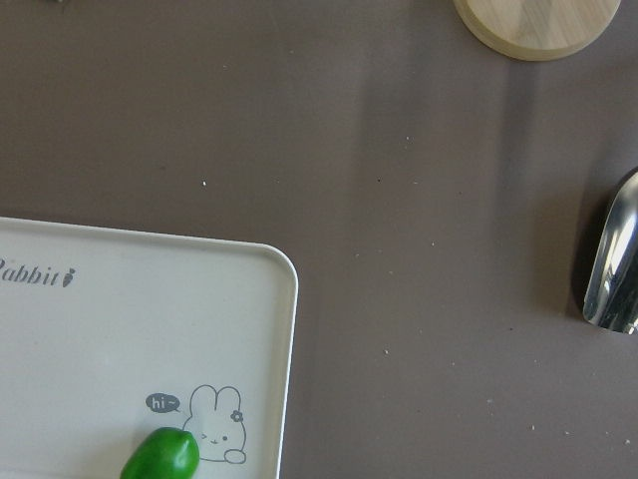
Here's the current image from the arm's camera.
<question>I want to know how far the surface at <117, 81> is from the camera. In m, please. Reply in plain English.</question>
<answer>Approximately 0.397m.</answer>
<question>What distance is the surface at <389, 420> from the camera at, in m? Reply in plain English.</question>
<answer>Estimated at 0.387m.</answer>
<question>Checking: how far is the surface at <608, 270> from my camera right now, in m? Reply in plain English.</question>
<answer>0.371m or so.</answer>
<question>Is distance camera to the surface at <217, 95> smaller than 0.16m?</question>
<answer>nope</answer>
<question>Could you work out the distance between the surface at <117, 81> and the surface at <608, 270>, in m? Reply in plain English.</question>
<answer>Close to 0.439m.</answer>
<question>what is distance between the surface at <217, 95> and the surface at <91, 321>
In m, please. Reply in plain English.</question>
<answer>It's about 0.220m.</answer>
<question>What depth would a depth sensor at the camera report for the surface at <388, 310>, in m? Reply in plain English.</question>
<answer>Around 0.390m.</answer>
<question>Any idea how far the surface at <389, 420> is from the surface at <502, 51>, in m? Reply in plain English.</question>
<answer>My estimate is 0.328m.</answer>
